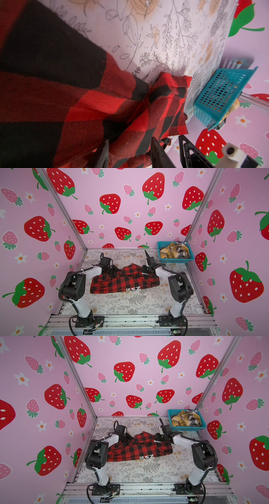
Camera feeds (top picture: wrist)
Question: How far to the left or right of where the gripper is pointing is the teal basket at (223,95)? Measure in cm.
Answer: Best guess: 36.1 cm to the right.

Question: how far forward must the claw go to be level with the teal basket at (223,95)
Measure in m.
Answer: 0.248 m or so.

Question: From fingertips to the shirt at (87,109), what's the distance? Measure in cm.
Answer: Roughly 5.2 cm.

